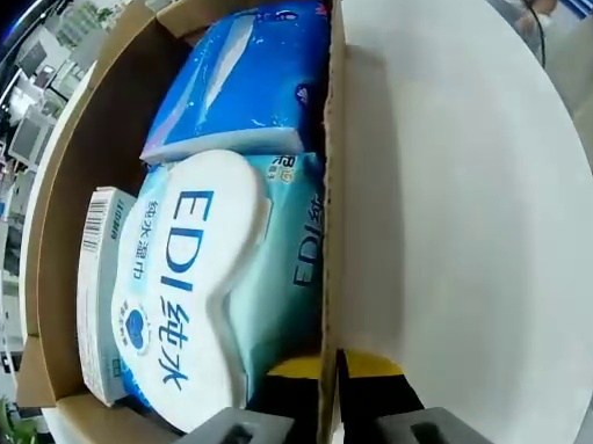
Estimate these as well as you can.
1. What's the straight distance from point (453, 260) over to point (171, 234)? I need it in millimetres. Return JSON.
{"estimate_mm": 134}
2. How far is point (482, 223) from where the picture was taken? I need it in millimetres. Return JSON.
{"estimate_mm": 110}
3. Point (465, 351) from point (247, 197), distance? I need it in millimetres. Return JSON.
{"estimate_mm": 131}
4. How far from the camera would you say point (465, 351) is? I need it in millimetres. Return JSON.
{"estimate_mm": 94}
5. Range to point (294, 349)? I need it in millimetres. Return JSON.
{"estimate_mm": 88}
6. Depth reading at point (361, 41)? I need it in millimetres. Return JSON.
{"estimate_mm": 171}
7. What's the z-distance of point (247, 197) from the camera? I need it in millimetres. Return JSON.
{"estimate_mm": 80}
